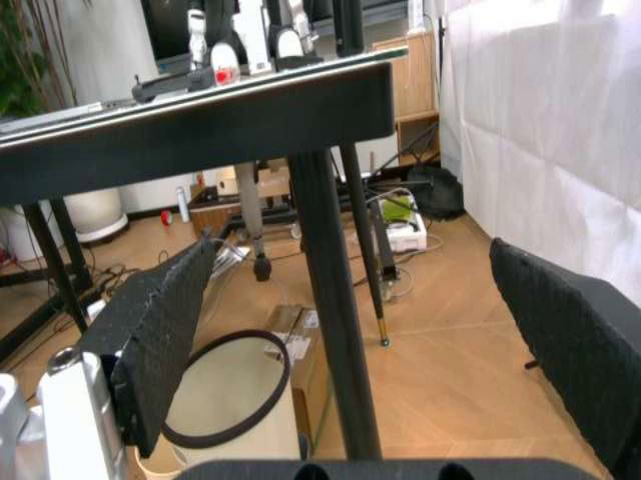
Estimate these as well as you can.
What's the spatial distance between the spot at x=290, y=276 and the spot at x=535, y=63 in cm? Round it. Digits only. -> 125
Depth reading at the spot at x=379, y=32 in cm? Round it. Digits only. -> 234
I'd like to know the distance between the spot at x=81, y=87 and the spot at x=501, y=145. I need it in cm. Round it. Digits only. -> 315
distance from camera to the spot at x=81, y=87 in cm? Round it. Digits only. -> 269
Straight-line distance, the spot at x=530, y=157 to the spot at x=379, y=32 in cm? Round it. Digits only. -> 155
